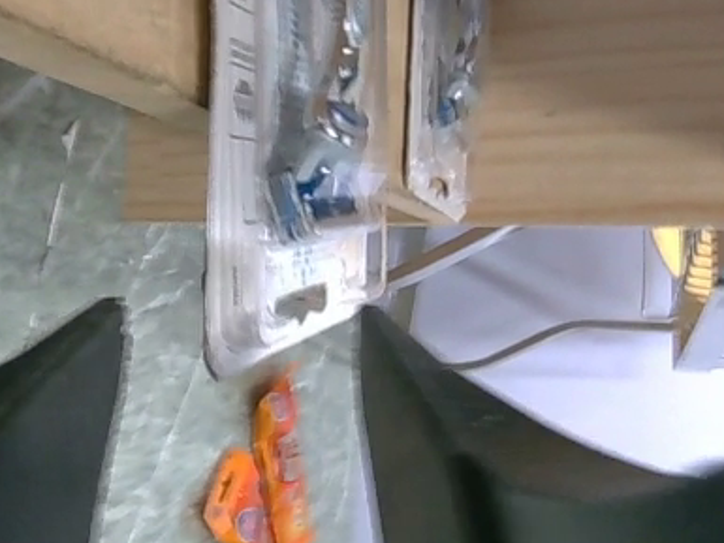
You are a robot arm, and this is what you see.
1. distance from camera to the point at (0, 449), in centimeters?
Somewhere near 8.1 cm.
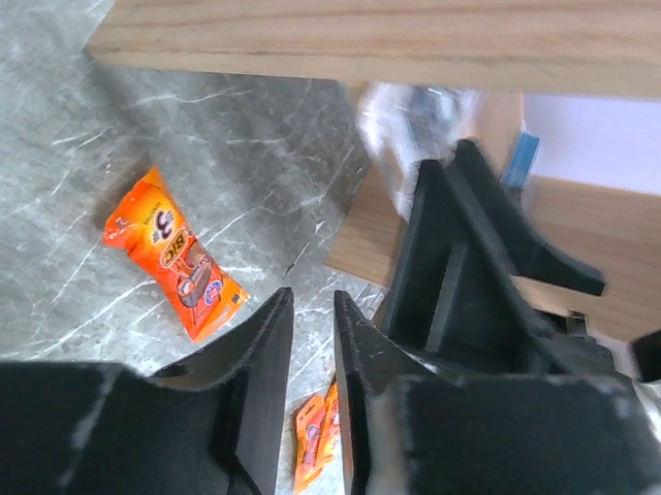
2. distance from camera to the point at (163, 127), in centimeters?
Somewhere near 32.6 cm.
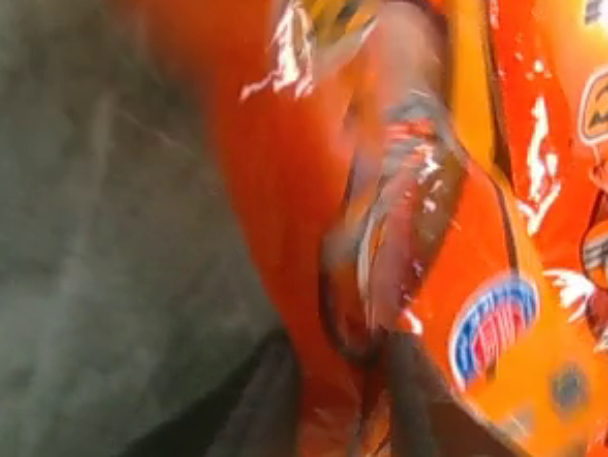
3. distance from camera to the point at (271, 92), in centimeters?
Somewhere near 12.1 cm.
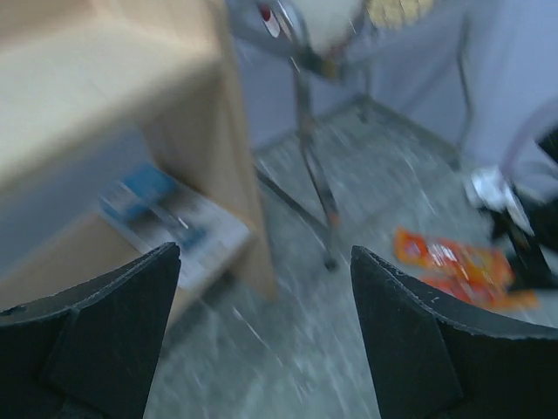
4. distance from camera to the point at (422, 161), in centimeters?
Somewhere near 76.4 cm.
